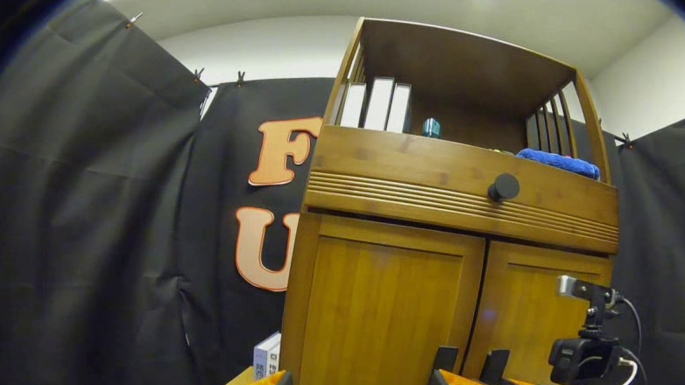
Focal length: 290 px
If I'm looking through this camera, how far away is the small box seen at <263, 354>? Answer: 21.1 in.
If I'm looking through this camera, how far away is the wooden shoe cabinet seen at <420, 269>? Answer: 14.5 in.
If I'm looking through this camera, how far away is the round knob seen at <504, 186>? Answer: 13.6 in.
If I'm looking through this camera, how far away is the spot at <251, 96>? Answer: 45.2 in.
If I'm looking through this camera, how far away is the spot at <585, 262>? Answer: 13.0 in.
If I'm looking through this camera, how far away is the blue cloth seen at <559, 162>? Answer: 16.2 in.
